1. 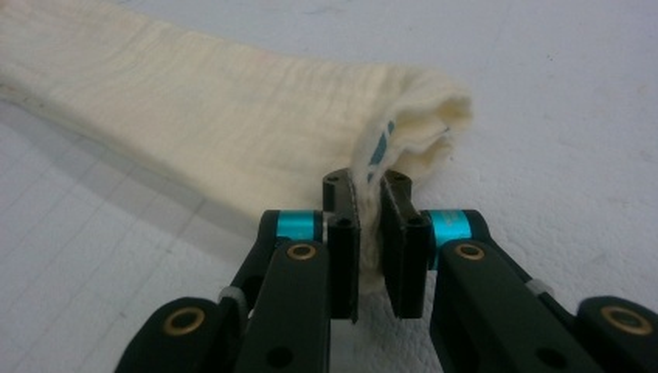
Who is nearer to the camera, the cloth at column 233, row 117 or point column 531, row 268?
point column 531, row 268
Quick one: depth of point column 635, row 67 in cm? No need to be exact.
13
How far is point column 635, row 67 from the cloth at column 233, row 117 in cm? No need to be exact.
16
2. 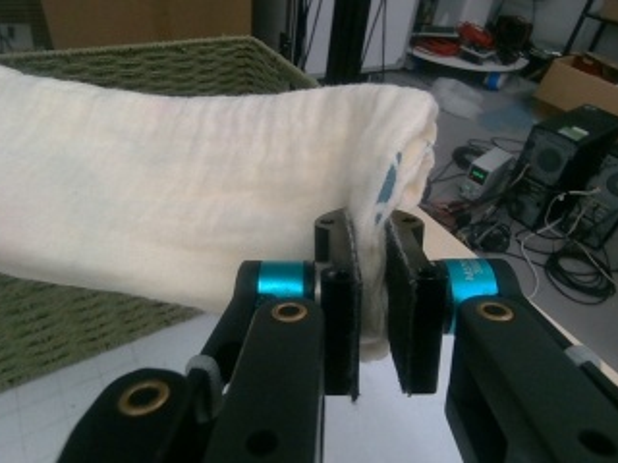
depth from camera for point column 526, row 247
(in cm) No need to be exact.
146
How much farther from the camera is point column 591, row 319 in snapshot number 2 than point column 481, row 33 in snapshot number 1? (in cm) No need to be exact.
109
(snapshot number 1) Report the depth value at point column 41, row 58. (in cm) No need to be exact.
17
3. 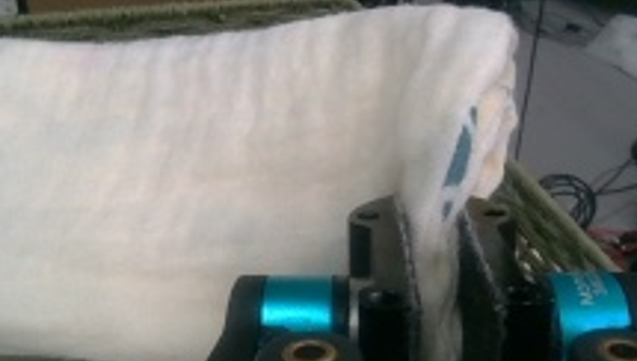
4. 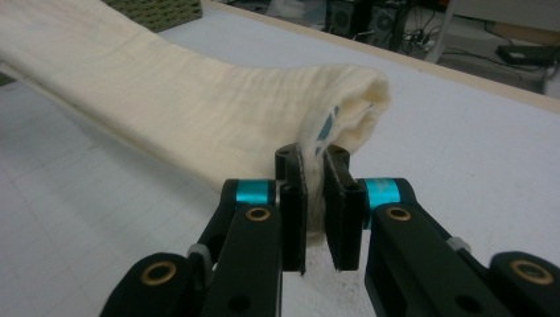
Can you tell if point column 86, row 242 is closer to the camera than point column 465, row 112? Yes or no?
Yes
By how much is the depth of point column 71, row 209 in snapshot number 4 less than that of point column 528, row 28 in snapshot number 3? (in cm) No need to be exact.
208
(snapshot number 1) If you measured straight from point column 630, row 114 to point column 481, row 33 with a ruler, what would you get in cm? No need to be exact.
7
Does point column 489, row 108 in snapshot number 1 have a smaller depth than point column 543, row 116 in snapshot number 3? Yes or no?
Yes
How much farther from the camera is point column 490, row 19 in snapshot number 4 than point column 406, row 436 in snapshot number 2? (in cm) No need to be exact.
121
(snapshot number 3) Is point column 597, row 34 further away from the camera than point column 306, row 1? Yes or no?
Yes
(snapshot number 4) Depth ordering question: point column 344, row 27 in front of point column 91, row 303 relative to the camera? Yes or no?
No
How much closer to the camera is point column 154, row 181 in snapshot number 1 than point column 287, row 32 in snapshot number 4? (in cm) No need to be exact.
33
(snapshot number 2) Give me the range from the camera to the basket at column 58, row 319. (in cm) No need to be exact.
27
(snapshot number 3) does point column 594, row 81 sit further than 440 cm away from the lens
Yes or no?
No
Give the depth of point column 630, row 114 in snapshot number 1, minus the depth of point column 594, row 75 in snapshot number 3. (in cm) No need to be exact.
-198
